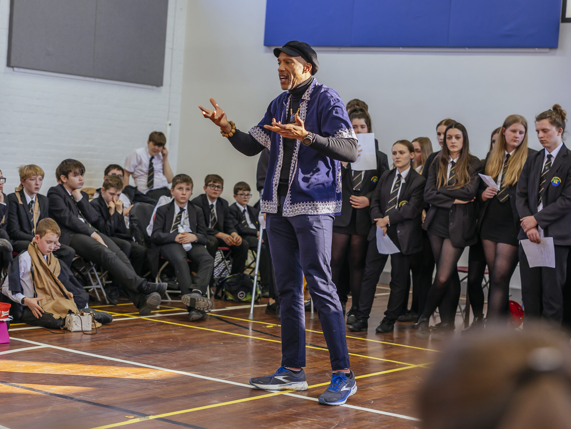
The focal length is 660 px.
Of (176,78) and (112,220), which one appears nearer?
(112,220)

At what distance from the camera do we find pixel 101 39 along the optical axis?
347 inches

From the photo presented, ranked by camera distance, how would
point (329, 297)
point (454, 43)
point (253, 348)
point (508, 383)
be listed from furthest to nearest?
point (454, 43) → point (253, 348) → point (329, 297) → point (508, 383)

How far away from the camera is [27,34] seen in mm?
8141

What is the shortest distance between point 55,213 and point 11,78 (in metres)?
3.26

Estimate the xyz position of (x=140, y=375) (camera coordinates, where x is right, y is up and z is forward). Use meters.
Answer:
(-0.77, -0.85, 3.55)

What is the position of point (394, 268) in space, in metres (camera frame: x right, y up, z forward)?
(0.88, -0.43, 5.38)

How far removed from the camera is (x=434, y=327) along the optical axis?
5.32 m

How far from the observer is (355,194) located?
5.48 meters

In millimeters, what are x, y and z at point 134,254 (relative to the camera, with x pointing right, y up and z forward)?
(-1430, -377, 6300)

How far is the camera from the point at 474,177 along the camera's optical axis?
5044 millimetres

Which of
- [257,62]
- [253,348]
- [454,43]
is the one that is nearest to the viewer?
[253,348]

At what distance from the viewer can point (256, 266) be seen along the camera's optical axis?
5.75 meters

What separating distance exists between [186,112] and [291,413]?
291 inches

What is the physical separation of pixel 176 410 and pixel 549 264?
9.22 ft

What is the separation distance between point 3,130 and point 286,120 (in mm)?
5915

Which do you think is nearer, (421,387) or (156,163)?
(421,387)

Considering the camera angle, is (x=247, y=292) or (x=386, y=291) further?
(x=386, y=291)

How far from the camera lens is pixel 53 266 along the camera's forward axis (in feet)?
15.9

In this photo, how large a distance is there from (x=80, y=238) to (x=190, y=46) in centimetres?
482

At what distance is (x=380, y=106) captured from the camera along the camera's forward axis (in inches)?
330

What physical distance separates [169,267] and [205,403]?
3841 mm

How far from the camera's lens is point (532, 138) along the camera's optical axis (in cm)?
724
